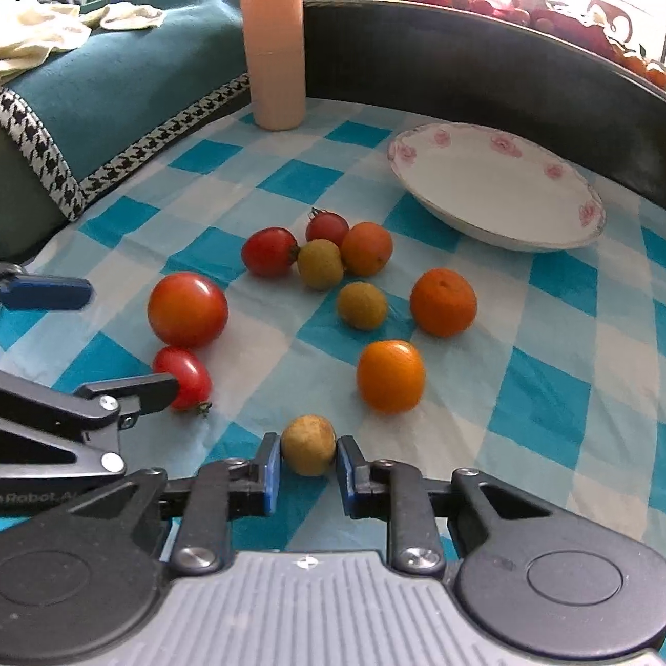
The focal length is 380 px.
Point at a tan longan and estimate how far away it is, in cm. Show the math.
Location: (308, 444)
Edge pixels: (308, 414), (308, 476)
Span in pixels = 476 − 414 = 62 px
Real span ≈ 2.3 cm
Distance from the camera = focal length × real span ÷ span in pixels = 380 × 2.3 ÷ 62 = 14.1 cm
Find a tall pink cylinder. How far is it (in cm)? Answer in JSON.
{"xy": [275, 61], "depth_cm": 28.2}
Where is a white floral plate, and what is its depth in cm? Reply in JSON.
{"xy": [499, 186], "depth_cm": 26.6}
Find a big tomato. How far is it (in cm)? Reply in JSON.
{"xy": [187, 308], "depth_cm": 17.8}
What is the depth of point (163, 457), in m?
0.171
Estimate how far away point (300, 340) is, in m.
0.203
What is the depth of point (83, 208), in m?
0.283
